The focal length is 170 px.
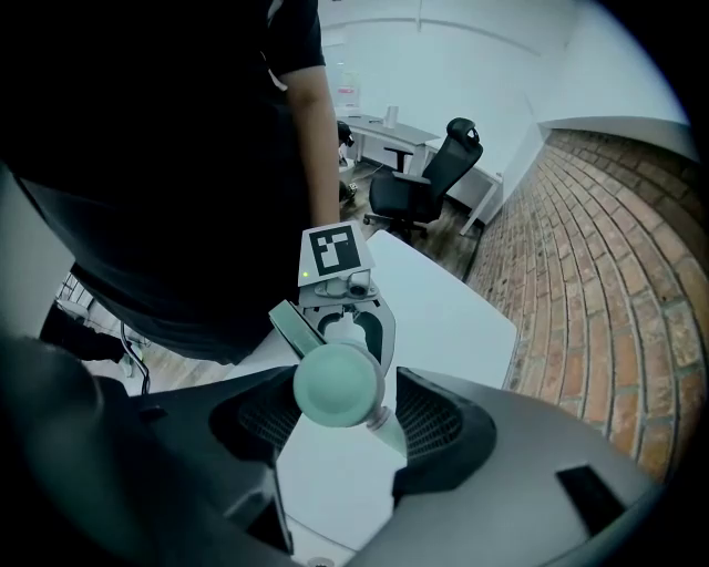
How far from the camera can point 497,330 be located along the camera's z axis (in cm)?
41.7

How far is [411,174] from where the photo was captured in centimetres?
156.3

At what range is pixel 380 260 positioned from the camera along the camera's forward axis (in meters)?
0.514

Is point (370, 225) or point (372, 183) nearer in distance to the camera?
point (372, 183)

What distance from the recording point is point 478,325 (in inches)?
16.74

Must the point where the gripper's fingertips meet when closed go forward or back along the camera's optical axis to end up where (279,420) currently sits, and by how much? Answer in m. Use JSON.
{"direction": "back", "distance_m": 0.038}

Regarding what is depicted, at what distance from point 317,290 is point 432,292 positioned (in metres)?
0.394

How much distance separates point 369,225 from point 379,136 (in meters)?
0.990

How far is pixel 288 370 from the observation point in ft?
0.277

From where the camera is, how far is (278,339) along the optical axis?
374 mm

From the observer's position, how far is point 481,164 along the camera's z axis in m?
1.151

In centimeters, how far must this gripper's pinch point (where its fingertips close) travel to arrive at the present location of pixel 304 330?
3.8

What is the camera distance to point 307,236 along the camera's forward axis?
182mm

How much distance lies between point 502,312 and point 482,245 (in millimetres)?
1247

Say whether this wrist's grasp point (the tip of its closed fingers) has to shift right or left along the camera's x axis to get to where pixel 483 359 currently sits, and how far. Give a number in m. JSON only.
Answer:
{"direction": "right", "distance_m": 0.387}

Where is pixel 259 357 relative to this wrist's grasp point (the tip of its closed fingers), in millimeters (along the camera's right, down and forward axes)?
(-204, 110, 243)

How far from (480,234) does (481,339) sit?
6.715 ft

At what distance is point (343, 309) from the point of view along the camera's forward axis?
0.218 m

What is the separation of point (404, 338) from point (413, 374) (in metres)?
0.355

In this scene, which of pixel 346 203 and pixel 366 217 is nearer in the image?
pixel 366 217

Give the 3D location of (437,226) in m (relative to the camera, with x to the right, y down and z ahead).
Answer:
(1.030, -0.725, 1.768)

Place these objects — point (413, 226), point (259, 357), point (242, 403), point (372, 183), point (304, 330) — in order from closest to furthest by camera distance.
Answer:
point (242, 403) → point (304, 330) → point (259, 357) → point (372, 183) → point (413, 226)

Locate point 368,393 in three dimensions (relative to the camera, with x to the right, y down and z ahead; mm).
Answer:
(8, 45, 64)

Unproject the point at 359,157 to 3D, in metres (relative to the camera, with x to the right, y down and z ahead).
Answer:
(0.176, -2.267, 2.473)

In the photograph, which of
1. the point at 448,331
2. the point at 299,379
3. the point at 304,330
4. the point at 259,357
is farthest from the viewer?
the point at 448,331

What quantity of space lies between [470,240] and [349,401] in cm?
225.3

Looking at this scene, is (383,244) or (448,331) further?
(383,244)
